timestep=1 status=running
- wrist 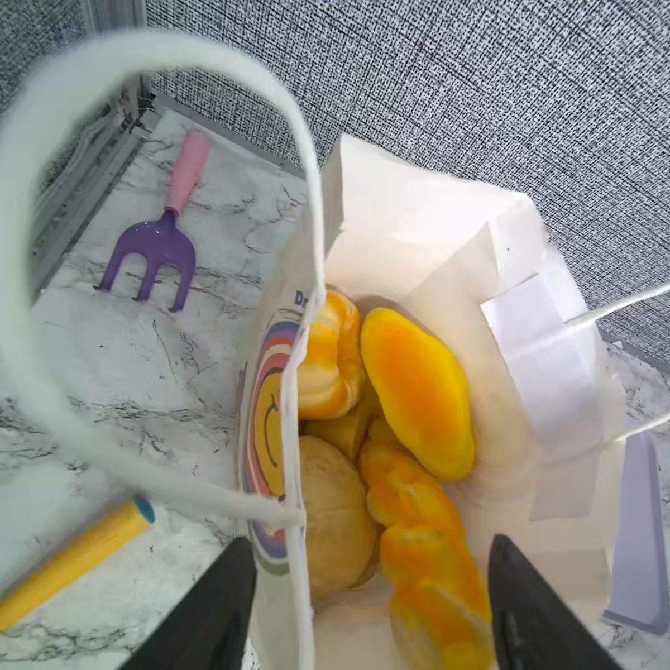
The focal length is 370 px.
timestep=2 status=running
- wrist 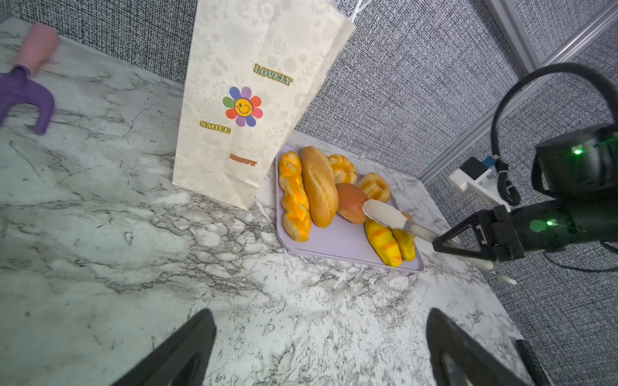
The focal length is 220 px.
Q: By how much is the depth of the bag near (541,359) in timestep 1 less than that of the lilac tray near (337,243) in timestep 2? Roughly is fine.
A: 20 centimetres
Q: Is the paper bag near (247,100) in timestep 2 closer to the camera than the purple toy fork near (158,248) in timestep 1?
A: Yes
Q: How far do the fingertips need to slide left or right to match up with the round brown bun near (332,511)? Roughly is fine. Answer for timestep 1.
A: 2 centimetres to the left
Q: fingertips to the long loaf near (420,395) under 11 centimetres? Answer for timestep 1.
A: No
